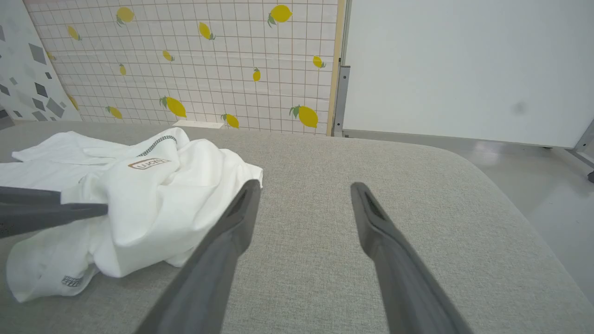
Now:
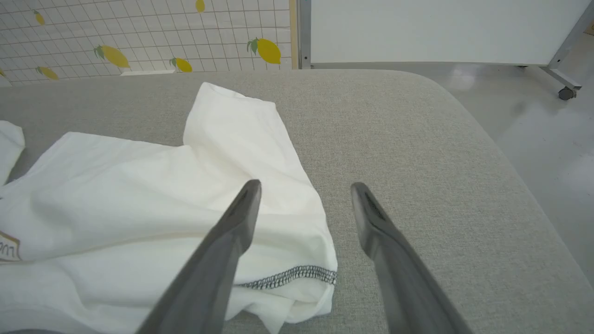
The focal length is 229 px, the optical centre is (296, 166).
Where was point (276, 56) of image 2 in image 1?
[313, 121]
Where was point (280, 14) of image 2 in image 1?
[323, 88]
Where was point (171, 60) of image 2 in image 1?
[222, 115]
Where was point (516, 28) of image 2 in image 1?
[538, 114]
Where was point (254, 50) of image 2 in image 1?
[295, 114]
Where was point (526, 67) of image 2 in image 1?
[551, 149]
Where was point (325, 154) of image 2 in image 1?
hidden
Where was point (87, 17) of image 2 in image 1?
[162, 74]
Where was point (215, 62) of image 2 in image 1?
[259, 120]
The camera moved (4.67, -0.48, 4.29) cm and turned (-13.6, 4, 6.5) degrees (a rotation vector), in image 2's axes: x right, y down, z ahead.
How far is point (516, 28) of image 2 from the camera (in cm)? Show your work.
In image 1: (538, 114)
Lens distortion: too large to triangulate
Depth ≈ 85.5 cm
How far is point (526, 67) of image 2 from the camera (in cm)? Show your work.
In image 1: (551, 149)
Lens distortion: too large to triangulate
Depth ≈ 102.5 cm
